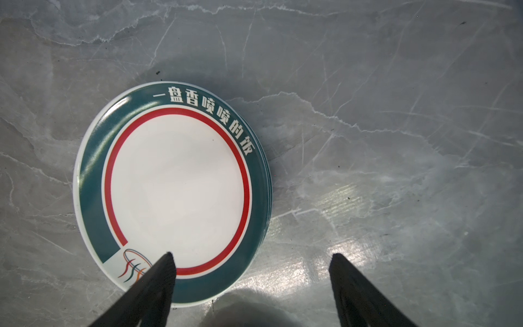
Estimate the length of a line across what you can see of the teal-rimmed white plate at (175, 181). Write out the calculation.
True span ~ 18.5 cm
Edge pixels: (76, 159), (268, 225)
Apparent span = sqrt((268 - 76)**2 + (225 - 159)**2) = 203 px
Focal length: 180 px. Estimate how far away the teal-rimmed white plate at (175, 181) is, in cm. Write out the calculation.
Distance from the camera = focal length * true span / apparent span = 180 * 18.5 / 203 = 16.4 cm
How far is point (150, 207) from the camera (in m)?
0.19
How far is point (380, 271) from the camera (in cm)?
16.8
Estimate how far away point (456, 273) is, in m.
0.16
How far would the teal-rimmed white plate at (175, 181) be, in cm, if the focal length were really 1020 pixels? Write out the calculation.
Distance from the camera = focal length * true span / apparent span = 1020 * 18.5 / 203 = 93.0 cm
